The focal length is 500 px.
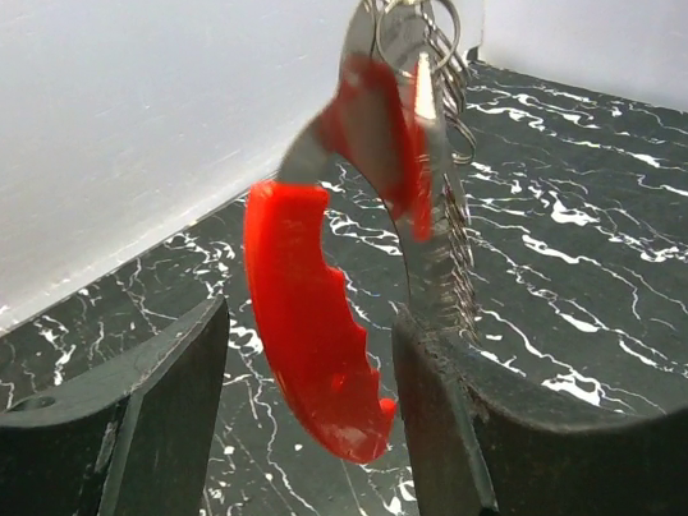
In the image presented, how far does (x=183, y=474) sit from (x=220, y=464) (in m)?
0.261

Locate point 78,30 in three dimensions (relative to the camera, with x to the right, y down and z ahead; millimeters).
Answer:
(-235, -202, 425)

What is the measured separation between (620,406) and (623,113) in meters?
0.402

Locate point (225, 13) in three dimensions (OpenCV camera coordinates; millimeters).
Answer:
(-123, -255, 510)

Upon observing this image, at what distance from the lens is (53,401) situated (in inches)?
2.86

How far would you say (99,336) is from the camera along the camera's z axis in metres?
0.438

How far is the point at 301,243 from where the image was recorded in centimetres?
11.0

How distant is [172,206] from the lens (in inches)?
21.70

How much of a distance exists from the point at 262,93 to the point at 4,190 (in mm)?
289

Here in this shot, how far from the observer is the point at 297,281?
4.44 inches

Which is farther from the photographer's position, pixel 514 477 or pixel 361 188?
pixel 361 188

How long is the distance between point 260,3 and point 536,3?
1.318 feet

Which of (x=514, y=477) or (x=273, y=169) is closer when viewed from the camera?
(x=514, y=477)

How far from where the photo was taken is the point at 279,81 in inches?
23.03

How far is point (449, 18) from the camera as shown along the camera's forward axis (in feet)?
2.373

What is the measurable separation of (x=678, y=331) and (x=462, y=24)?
570 millimetres

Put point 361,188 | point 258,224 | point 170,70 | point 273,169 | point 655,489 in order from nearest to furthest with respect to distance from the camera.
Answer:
point 655,489
point 258,224
point 170,70
point 361,188
point 273,169

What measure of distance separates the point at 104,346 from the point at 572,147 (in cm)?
51.8

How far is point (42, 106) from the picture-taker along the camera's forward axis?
43.0cm

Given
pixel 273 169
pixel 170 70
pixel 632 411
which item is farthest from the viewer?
pixel 273 169

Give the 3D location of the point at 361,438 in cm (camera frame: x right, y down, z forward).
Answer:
(0.5, 5.1, 14.3)

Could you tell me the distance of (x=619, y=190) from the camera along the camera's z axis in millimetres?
494

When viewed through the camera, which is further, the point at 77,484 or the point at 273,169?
the point at 273,169
